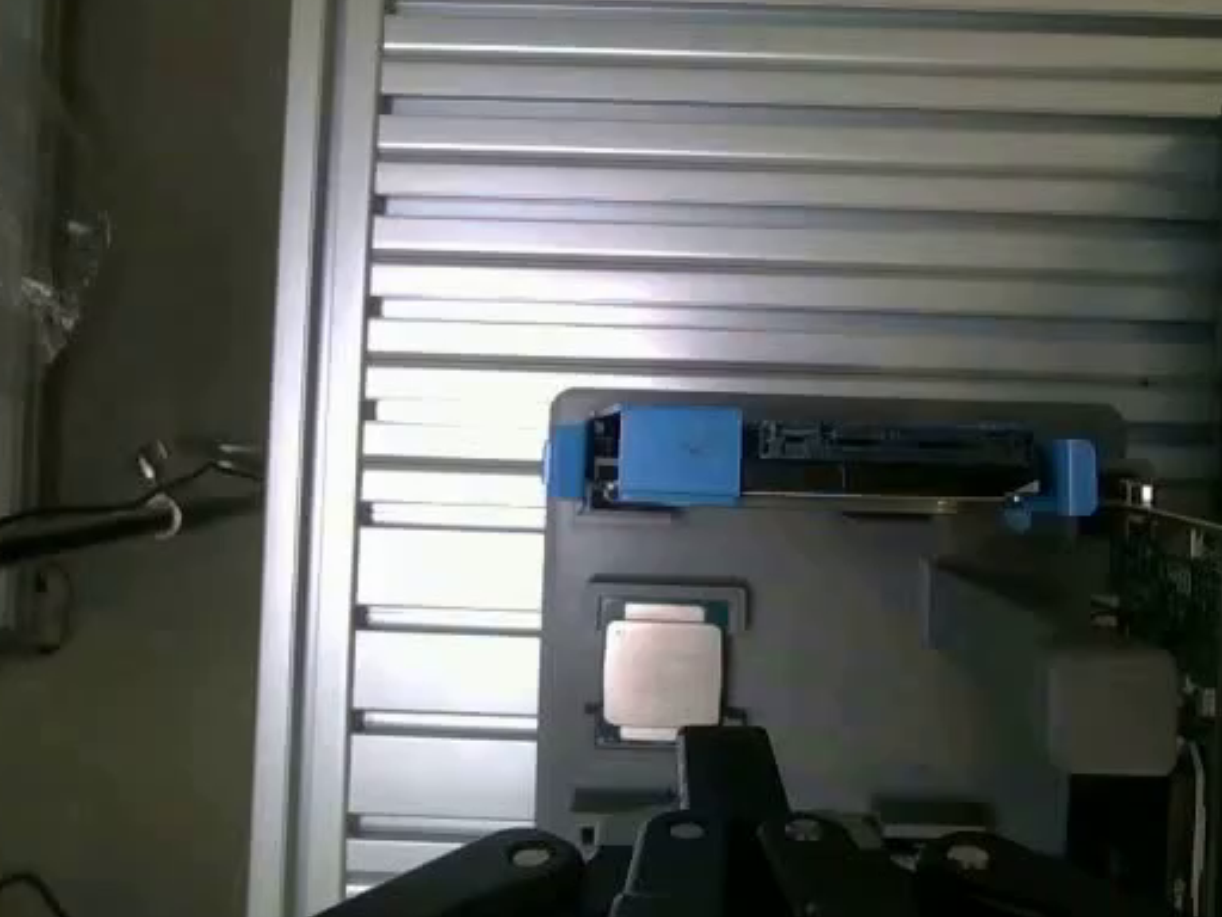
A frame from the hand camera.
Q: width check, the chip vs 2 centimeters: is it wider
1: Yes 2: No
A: 1: Yes
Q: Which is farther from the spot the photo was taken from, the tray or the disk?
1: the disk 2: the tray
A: 2: the tray
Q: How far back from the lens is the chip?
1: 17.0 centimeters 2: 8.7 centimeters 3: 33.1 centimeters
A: 3: 33.1 centimeters
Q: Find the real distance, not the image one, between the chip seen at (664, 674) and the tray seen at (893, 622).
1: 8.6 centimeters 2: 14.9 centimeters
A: 1: 8.6 centimeters
